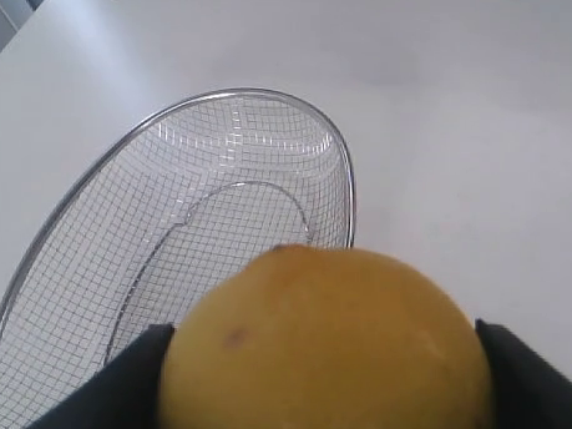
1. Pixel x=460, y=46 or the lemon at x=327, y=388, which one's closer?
lemon at x=327, y=388
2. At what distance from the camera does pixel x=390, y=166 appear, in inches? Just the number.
18.8
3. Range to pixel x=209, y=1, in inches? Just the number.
27.4
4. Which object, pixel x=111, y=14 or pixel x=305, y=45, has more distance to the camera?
pixel x=111, y=14
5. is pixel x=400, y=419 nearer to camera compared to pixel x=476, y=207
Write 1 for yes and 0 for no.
1
